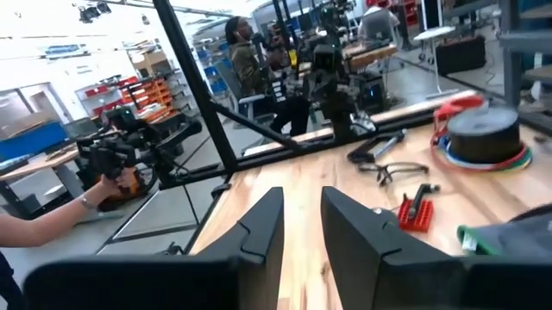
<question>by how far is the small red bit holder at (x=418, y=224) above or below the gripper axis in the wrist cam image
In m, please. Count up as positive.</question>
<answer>-0.194</answer>
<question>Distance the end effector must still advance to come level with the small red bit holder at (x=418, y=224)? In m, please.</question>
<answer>0.261</answer>
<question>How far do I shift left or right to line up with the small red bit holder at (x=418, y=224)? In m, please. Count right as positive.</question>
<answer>0.207</answer>
